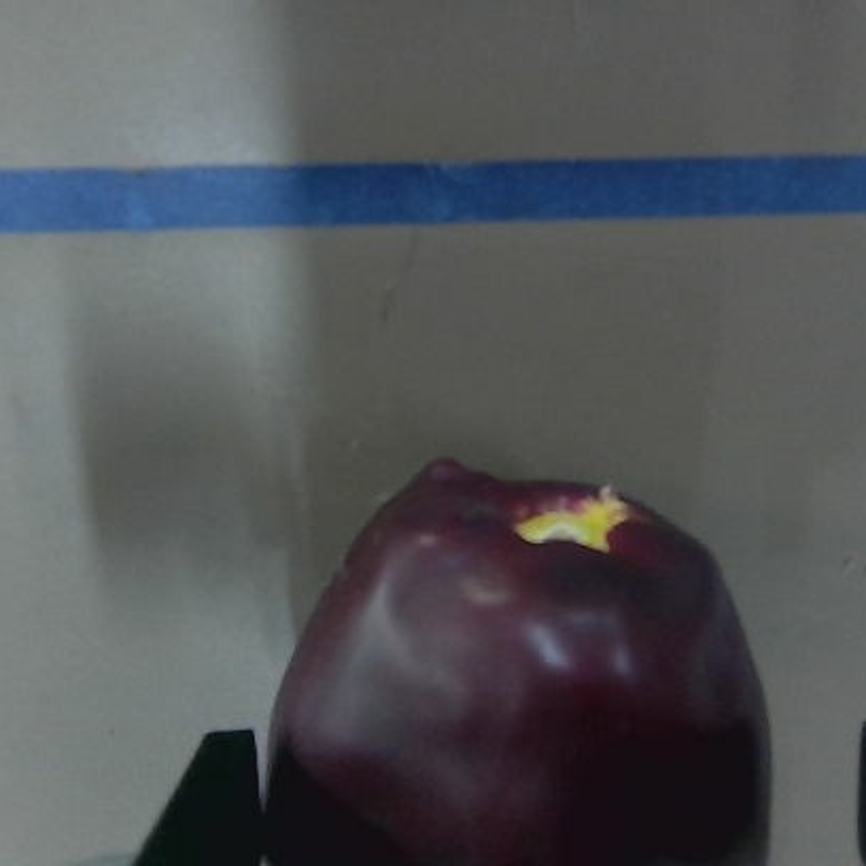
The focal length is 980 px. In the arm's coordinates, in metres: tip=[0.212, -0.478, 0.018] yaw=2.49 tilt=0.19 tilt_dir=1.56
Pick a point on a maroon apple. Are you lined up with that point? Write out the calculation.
Maroon apple: at (516, 665)
Spot straight below the gripper: (553, 747)
Error right in the picture ≈ -0.007 m
Error up in the picture ≈ 0.022 m
Picture right, in the arm's axes = (cos(yaw), sin(yaw)) = (cos(2.49), sin(2.49)) = (-0.795, 0.606)
Picture up, in the arm's axes = (-sin(yaw), cos(yaw)) = (-0.606, -0.795)
Move = error right × picture right + error up × picture up = -0.007 × (-0.795, 0.606) + 0.022 × (-0.606, -0.795) = (-0.008, -0.022) m
New position = tip + move = (0.212, -0.478) + (-0.008, -0.022) = (0.204, -0.500) m
Distance to move = √((-0.008)² + (-0.022)²) = 0.023 m
Lined up (within 0.02 m)? 0.023 ≥ 0.02, so no
